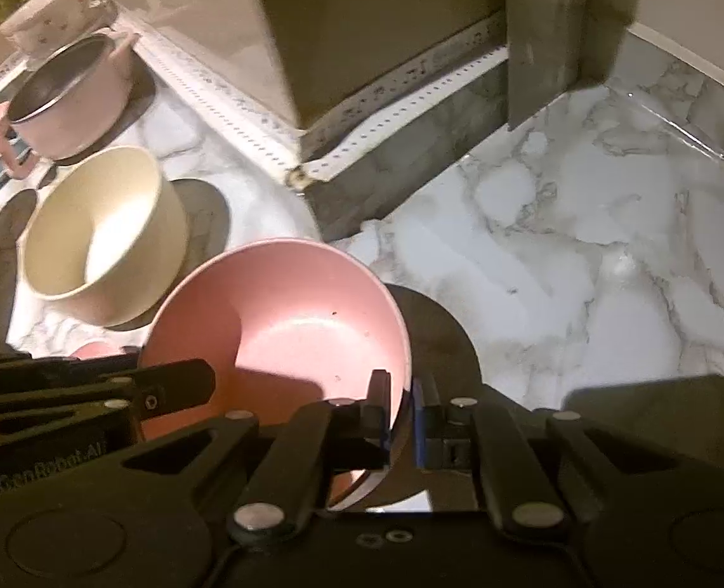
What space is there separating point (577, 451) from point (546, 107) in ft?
0.97

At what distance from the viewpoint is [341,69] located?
8.11 inches

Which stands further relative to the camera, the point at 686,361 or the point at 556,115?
the point at 556,115

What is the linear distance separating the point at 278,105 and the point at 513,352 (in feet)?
0.55

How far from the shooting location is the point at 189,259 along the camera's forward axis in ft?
0.95

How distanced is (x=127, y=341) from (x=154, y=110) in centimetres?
23.4

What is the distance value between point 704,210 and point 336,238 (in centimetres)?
23.3

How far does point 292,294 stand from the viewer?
0.656 ft

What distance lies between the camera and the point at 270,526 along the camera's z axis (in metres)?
0.06

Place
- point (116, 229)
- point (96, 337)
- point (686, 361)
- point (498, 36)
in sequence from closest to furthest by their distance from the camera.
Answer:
point (686, 361) → point (498, 36) → point (96, 337) → point (116, 229)

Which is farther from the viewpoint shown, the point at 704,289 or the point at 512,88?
the point at 512,88

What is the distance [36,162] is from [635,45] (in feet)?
1.69

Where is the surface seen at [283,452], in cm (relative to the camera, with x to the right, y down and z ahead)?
(-1.4, 2.7, 7.8)

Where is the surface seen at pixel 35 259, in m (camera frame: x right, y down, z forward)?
(-0.213, -0.019, 0.254)

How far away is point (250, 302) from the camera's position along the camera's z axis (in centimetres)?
20.2

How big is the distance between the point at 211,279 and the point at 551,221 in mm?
187

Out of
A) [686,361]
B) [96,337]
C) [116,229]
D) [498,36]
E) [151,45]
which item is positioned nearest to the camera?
[686,361]

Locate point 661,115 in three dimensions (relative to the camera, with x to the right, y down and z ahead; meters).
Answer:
(0.217, -0.129, 0.277)

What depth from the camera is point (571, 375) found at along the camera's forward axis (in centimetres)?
21.3

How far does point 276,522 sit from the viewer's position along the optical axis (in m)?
0.06

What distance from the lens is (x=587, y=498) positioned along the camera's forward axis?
6.1cm

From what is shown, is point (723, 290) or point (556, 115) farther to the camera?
point (556, 115)

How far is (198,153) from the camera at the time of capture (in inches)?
13.35
